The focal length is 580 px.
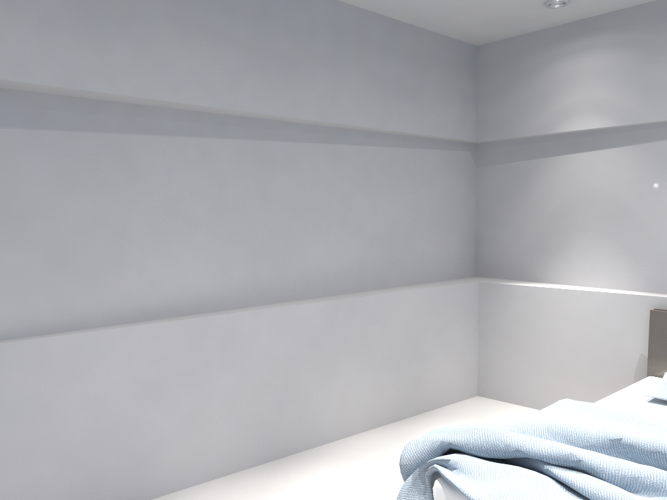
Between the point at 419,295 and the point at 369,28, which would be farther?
the point at 419,295

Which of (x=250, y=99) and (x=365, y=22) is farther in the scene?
(x=365, y=22)

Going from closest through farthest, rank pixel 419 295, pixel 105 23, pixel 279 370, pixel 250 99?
pixel 105 23, pixel 250 99, pixel 279 370, pixel 419 295

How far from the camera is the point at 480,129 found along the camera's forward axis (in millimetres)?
4579

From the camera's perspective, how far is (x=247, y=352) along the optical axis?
3242mm

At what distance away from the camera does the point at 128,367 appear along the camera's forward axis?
9.30ft

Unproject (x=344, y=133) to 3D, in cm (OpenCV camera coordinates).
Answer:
(7, -77, 380)

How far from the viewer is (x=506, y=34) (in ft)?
14.0

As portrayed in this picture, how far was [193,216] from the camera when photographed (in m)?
3.12

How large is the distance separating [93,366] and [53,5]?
1615mm

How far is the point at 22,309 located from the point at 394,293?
225 centimetres

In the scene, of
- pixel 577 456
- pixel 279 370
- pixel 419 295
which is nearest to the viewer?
pixel 577 456

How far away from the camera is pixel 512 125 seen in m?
4.37

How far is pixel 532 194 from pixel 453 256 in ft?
2.50

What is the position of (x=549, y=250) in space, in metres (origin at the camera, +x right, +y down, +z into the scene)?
(1.61, 0.00, 4.31)

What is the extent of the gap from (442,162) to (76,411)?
307 cm

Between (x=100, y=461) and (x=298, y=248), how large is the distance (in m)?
1.59

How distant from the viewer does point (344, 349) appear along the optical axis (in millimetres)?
3672

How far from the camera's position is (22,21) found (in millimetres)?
2379

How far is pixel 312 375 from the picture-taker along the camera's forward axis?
3.53 meters

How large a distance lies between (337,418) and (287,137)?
178 cm

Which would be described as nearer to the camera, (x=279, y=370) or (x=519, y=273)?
(x=279, y=370)

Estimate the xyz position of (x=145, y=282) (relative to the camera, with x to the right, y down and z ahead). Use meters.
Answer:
(-0.96, 0.17, 2.96)
